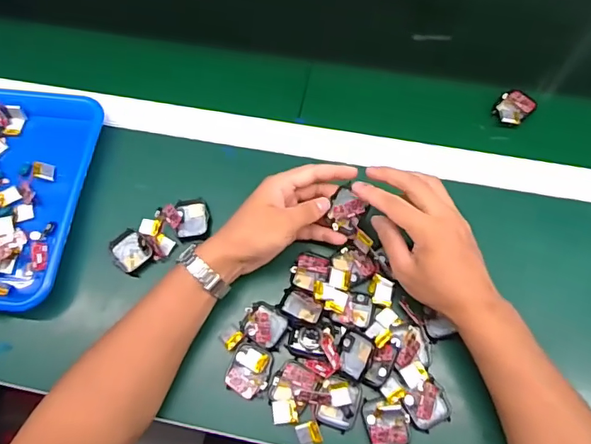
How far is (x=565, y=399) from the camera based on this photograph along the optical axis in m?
0.36

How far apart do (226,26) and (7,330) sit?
57.6 centimetres

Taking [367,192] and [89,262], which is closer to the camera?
[367,192]

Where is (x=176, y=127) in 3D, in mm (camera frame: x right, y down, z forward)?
(-160, -127, 623)

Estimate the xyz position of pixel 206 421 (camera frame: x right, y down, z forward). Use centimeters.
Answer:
(-8.2, 18.3, 42.7)

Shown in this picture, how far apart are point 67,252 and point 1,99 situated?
0.20 m

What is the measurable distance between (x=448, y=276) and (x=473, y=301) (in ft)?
0.09

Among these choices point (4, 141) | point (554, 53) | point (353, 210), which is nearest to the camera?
point (353, 210)

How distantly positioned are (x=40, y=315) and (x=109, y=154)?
18.4 centimetres

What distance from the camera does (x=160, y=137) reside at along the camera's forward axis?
552 mm

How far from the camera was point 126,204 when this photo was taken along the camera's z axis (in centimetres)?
51.7

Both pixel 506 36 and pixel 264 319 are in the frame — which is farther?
pixel 506 36

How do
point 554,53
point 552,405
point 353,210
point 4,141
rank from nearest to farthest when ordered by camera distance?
point 552,405 → point 353,210 → point 4,141 → point 554,53

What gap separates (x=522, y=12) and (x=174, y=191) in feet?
3.34

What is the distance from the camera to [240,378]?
431 mm

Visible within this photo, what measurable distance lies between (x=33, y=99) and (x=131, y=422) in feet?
1.27

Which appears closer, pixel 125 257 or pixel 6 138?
pixel 125 257

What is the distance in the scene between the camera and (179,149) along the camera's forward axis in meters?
0.56

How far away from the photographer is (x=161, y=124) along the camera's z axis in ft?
2.00

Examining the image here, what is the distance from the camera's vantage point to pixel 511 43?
46.07 inches

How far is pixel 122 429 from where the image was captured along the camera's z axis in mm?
384

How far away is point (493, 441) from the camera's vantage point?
422 millimetres

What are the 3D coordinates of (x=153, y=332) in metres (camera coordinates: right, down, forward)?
(-0.122, 0.094, 0.398)
